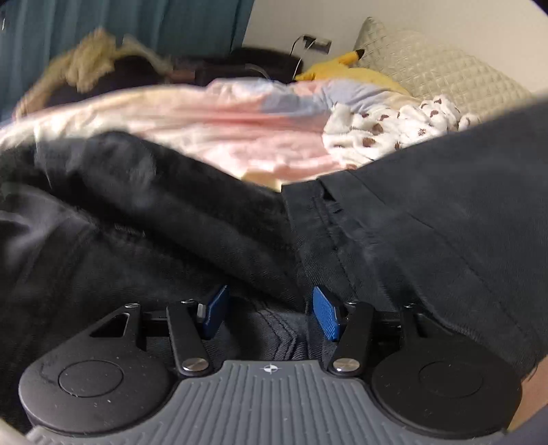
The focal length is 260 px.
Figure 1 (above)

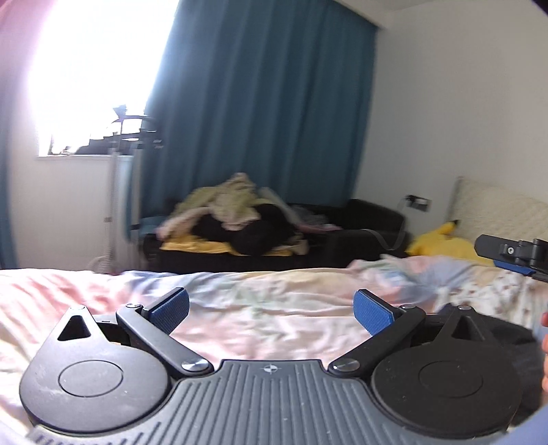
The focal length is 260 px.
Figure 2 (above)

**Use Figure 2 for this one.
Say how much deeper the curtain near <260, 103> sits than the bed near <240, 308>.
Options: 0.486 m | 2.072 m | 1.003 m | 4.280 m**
1.003 m

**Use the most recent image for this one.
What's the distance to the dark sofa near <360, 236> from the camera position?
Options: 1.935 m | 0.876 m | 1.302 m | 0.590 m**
1.302 m

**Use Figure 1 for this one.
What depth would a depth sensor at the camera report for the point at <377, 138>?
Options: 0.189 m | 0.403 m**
0.403 m

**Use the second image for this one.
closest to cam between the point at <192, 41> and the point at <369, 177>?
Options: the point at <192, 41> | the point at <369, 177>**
the point at <192, 41>

